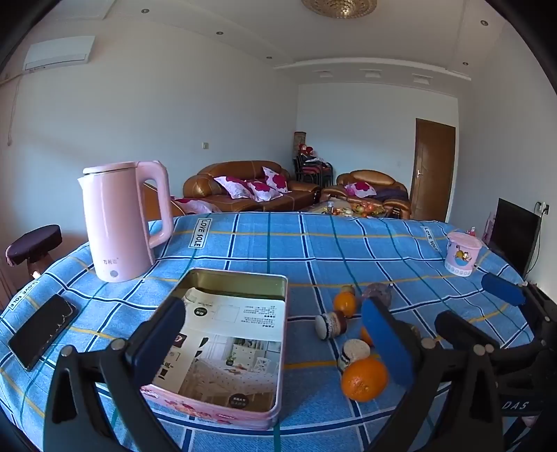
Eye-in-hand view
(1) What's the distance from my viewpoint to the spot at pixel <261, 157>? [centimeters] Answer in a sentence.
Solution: The distance between the lens and the spot at pixel <261, 157> is 358.0 centimeters.
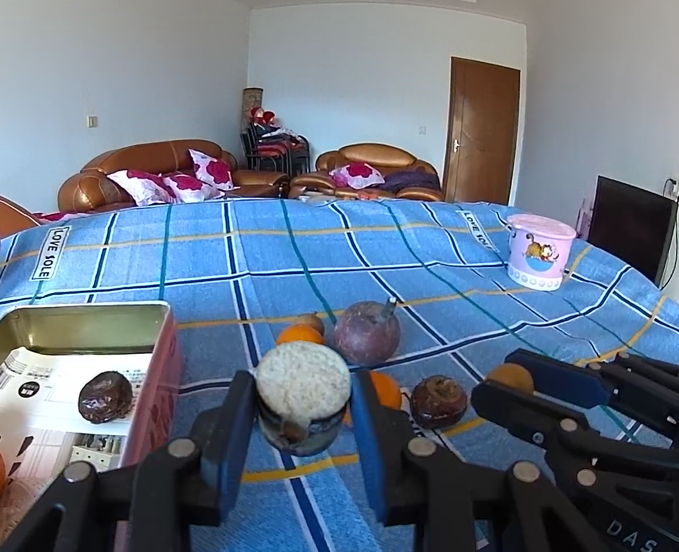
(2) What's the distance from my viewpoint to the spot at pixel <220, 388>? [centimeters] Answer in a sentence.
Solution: The distance between the lens and the spot at pixel <220, 388> is 21.5 centimeters.
